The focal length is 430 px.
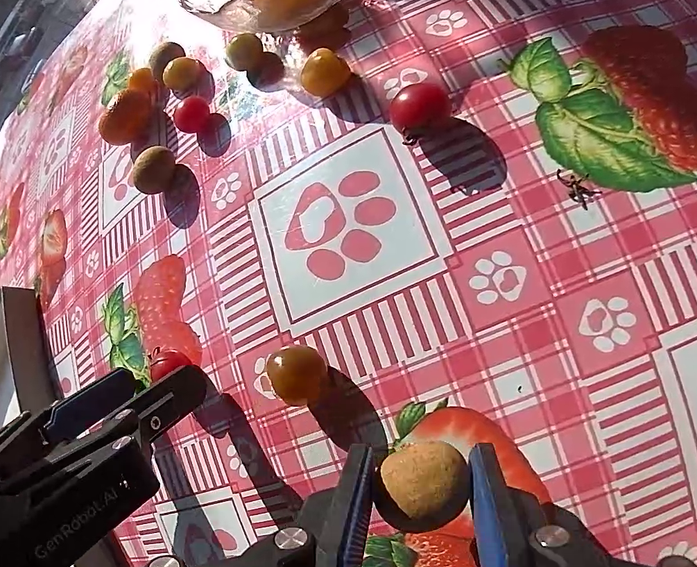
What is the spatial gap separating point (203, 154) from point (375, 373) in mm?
153

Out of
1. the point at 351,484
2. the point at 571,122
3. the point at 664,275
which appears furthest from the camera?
the point at 571,122

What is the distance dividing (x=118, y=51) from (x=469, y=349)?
401 millimetres

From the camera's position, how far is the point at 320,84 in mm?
176

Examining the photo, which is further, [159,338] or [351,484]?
[159,338]

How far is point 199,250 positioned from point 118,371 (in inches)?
2.98

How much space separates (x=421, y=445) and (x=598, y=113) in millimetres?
135

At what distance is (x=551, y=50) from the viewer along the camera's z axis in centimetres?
14.5

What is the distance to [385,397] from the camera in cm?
15.1

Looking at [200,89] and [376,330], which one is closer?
[376,330]

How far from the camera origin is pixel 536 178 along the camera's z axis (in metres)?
0.140

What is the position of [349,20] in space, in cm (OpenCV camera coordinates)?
(-0.5, -13.9, 19.4)

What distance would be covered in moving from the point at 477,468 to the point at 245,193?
157mm

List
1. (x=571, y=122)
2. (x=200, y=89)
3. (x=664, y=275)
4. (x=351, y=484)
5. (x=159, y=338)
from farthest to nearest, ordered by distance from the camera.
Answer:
1. (x=200, y=89)
2. (x=159, y=338)
3. (x=571, y=122)
4. (x=664, y=275)
5. (x=351, y=484)

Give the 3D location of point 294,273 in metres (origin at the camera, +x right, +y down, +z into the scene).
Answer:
(-0.022, -0.004, 0.176)

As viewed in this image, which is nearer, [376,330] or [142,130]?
[376,330]

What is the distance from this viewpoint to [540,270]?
13.4 cm

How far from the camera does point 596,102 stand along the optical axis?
0.438 feet

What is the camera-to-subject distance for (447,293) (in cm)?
14.8

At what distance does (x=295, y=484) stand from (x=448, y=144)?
0.149 metres

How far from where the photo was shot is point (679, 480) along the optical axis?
99 millimetres

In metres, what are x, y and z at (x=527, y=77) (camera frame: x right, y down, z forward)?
(0.067, -0.086, 0.148)

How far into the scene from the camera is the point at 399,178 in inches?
6.45
